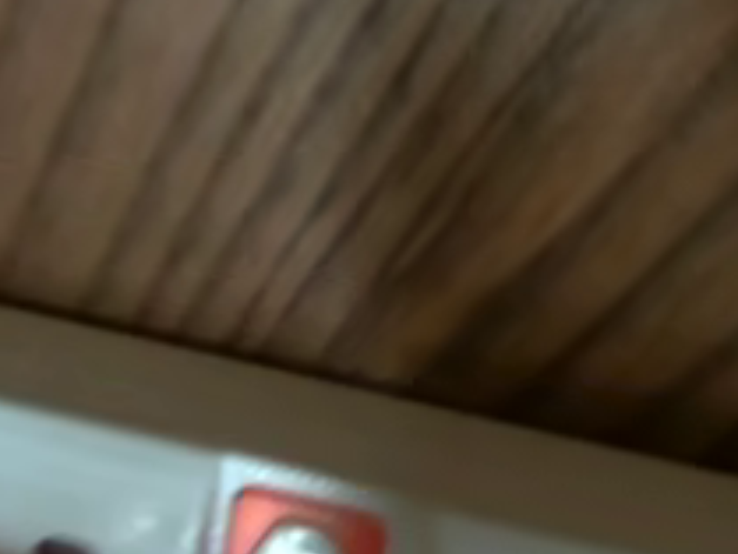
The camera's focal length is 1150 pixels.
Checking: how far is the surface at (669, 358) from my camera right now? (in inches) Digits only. 4.6
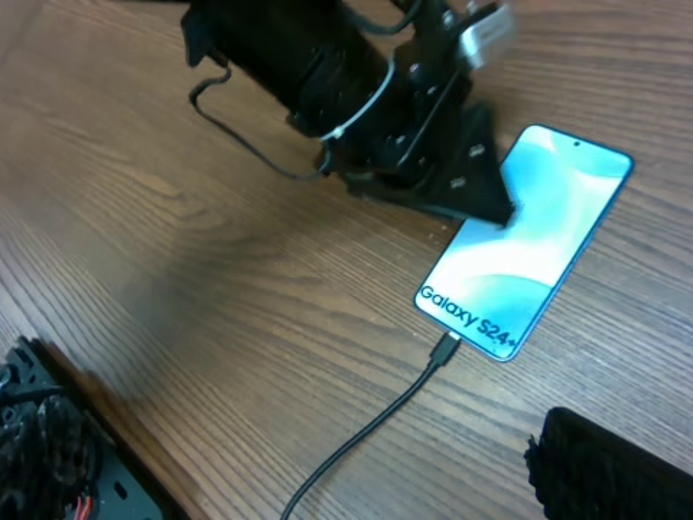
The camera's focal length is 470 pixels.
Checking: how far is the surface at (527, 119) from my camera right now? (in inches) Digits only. 13.8
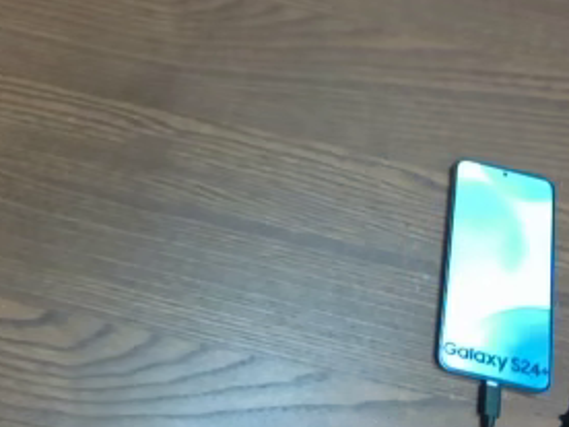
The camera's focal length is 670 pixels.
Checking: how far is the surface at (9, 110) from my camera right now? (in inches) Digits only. 18.1
